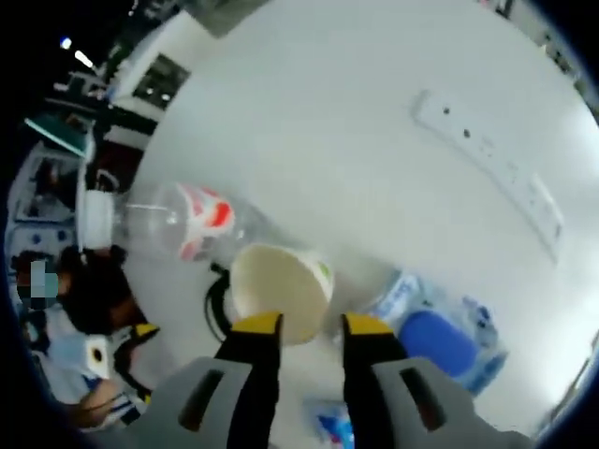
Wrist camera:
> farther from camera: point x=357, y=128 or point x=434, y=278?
point x=357, y=128
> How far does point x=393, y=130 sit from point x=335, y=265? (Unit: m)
0.146 m
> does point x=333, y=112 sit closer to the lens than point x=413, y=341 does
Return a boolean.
false
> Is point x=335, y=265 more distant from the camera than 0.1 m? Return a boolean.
true
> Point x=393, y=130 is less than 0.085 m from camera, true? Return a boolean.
false
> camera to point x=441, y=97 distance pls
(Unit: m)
0.150 m
